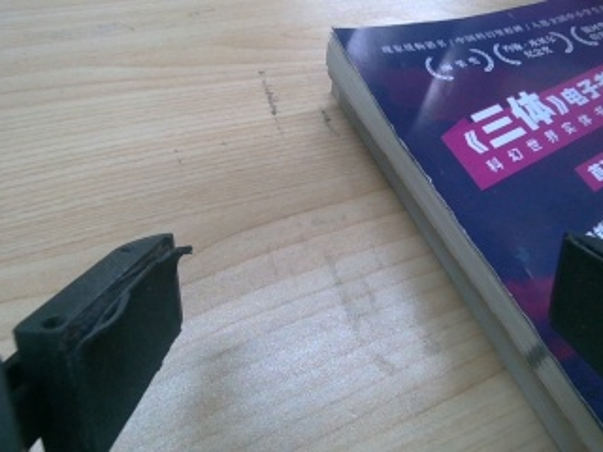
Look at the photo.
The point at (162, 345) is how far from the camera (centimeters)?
roughly 8.4 centimeters
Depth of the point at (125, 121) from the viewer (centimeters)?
roughly 17.3 centimeters
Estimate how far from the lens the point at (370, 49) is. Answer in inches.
roughly 6.0 inches
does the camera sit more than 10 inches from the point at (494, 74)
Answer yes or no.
no
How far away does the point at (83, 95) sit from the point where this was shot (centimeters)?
roughly 18.0 centimeters
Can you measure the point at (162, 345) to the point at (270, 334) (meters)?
roughly 0.049 meters
